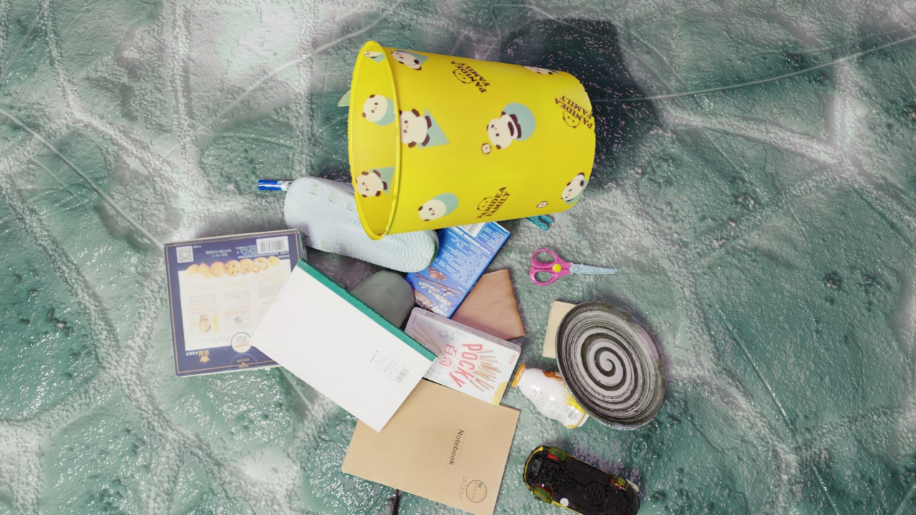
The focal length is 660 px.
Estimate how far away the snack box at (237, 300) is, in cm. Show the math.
Edge pixels: (233, 234), (232, 372)
True span parallel to the image plane ≈ 18.7 cm
Apparent span = √((233 − 232)² + (372 − 234)²) = 138 px
Distance from the camera = focal length × true span / apparent span = 660 × 18.7 / 138 = 89.4 cm
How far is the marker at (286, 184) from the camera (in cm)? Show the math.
Edge pixels: (257, 184), (350, 184)
True span parallel to the image plane ≈ 13.8 cm
Apparent span = 350 − 257 = 93 px
Distance from the camera = focal length × true span / apparent span = 660 × 13.8 / 93 = 97.9 cm
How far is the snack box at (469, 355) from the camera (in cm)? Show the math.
Edge pixels: (404, 330), (513, 371)
True span parallel to the image plane ≈ 15.9 cm
Apparent span = √((513 − 404)² + (371 − 330)²) = 116 px
Distance from the camera = focal length × true span / apparent span = 660 × 15.9 / 116 = 90.5 cm
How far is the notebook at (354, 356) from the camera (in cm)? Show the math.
Edge pixels: (274, 298), (409, 394)
True span parallel to the image plane ≈ 21.0 cm
Apparent span = √((409 − 274)² + (394 − 298)²) = 166 px
Distance from the camera = focal length × true span / apparent span = 660 × 21.0 / 166 = 83.5 cm
